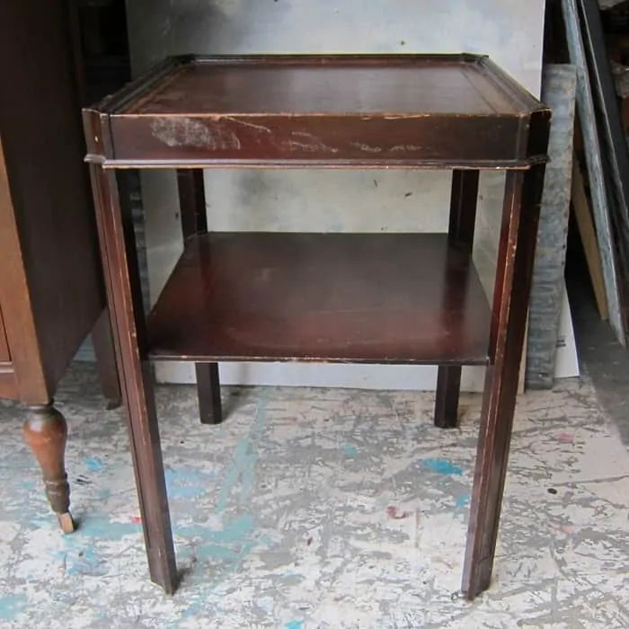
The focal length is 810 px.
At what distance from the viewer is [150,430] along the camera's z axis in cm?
104

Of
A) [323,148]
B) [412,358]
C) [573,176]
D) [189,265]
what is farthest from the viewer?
[573,176]

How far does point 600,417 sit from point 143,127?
3.52 feet

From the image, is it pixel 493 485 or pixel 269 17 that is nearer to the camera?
pixel 493 485

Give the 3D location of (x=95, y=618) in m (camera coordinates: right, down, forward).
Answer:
(-0.30, 0.42, 1.11)

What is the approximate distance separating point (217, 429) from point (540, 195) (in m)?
0.84

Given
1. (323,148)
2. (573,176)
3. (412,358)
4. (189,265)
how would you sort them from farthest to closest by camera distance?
(573,176)
(189,265)
(412,358)
(323,148)

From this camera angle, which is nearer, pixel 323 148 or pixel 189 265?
pixel 323 148

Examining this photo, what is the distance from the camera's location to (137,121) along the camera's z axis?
846 millimetres

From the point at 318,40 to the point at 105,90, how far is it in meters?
0.41

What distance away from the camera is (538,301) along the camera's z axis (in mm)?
1592

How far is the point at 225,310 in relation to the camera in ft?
3.72

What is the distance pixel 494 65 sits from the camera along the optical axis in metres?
1.18

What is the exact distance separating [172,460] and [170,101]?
70 cm

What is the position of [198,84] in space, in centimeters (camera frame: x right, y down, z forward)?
(-15, -31, 108)

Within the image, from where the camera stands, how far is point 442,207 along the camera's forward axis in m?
1.51

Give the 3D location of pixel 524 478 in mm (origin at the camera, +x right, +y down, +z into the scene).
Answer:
(356, 278, 1377)

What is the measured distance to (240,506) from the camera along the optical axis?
1.32 metres

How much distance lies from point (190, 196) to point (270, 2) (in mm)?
361

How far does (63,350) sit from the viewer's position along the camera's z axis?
123cm

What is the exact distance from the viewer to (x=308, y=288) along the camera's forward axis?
1199 mm

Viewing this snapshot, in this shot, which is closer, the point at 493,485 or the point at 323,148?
the point at 323,148

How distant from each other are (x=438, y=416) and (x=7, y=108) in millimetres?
903
